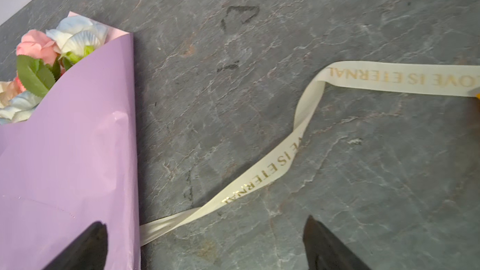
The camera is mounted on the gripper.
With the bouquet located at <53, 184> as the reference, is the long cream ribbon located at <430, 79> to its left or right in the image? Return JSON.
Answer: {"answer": "right"}
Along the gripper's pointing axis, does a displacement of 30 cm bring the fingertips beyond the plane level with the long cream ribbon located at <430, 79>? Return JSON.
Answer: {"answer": true}
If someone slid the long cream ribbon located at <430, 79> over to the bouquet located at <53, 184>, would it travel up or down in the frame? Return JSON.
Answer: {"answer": "down"}
